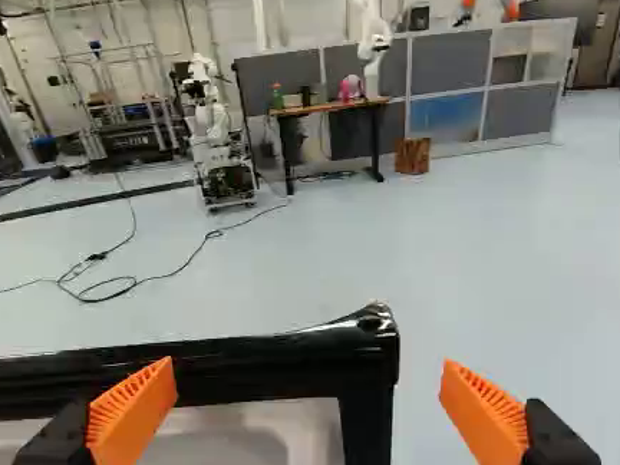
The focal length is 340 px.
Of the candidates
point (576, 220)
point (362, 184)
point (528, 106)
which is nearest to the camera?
point (576, 220)

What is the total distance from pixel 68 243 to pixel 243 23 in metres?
6.36

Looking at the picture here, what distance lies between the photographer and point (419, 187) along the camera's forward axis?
10.468 feet

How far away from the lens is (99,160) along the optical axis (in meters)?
5.38

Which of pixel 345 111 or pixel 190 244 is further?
pixel 345 111

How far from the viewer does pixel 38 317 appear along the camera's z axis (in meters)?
1.75

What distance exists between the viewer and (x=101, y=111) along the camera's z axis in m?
6.21

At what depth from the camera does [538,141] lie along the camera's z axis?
424.5cm

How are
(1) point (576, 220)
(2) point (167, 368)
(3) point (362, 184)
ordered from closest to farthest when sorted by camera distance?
(2) point (167, 368)
(1) point (576, 220)
(3) point (362, 184)

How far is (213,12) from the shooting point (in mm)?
7403

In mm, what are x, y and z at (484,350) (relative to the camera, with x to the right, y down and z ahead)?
(651, 441, 1213)

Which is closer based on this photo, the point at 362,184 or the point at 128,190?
the point at 362,184

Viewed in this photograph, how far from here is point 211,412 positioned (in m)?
0.18

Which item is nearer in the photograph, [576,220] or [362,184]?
[576,220]

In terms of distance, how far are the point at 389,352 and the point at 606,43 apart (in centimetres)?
1044.6

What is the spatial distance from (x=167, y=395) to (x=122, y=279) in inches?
86.71

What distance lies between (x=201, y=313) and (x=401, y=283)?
100.7 centimetres

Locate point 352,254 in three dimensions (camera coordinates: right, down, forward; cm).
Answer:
(25.8, 14.3, 207.2)

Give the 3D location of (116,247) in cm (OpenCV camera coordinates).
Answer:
(-143.0, 12.2, 255.9)

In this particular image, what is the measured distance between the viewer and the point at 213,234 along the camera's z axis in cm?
260.5

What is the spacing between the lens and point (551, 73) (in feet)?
13.05

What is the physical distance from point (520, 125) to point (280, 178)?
2788mm

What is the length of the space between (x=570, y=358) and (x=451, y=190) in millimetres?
2059
